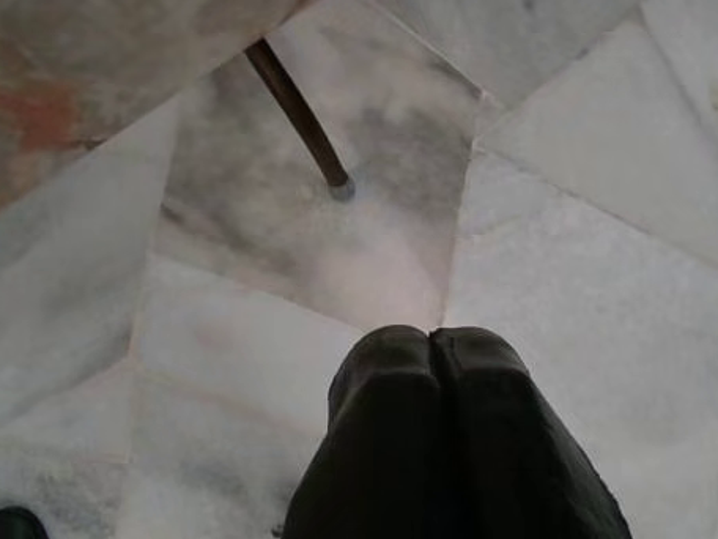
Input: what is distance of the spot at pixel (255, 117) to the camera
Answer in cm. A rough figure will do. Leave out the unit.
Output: 69
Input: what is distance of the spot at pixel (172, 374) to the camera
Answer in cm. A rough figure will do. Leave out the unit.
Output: 65
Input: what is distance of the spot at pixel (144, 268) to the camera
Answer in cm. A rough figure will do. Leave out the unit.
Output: 67
